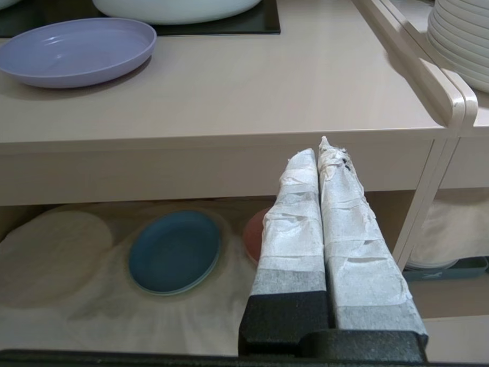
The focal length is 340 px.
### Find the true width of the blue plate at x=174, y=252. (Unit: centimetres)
I'd put it at 19.3 cm.

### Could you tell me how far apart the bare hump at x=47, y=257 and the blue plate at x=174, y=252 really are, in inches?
Roughly 10.6 in.

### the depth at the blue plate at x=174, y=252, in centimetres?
About 71.6 cm.

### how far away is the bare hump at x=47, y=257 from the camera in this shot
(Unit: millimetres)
Depth: 714 mm.

